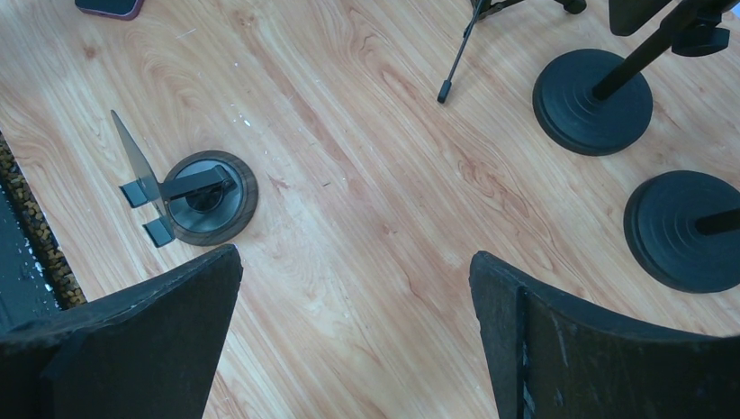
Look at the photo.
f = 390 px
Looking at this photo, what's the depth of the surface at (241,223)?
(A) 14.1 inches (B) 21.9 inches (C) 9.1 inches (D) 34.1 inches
A

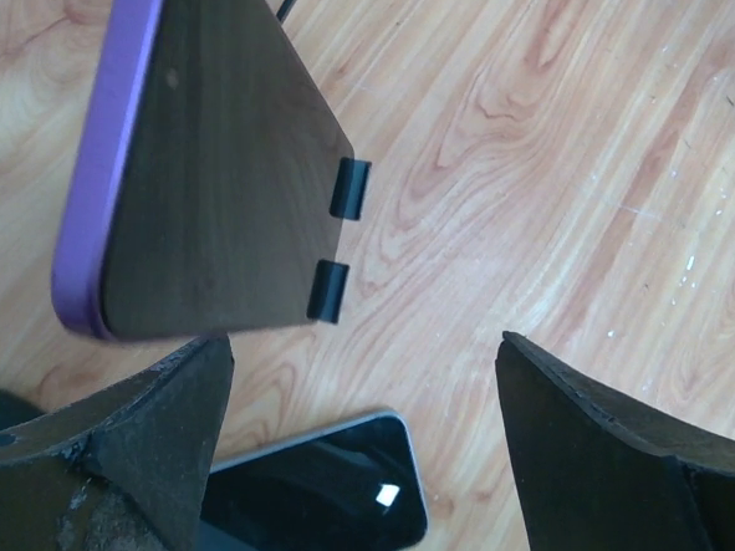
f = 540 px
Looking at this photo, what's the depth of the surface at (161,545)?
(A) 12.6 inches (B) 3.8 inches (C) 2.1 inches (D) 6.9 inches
B

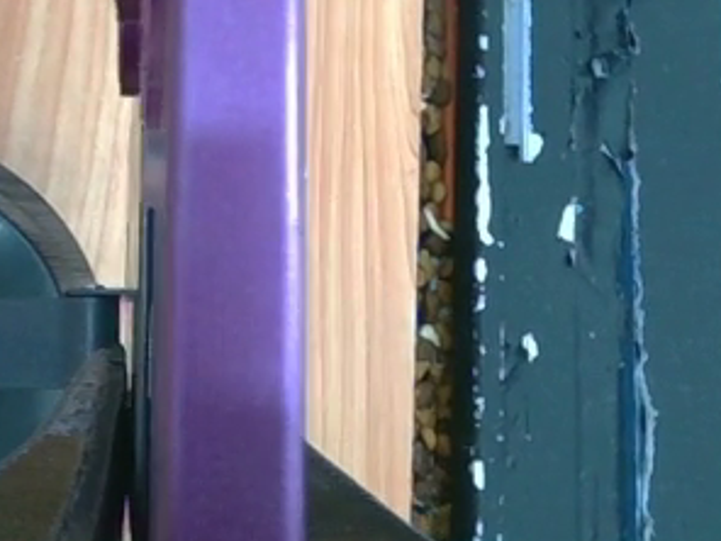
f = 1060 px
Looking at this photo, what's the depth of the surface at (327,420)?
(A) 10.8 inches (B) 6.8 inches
A

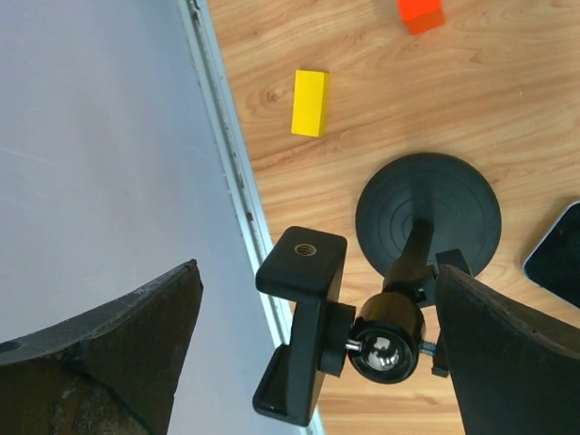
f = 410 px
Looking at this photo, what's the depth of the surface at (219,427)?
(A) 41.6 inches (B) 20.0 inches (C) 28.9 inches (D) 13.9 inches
D

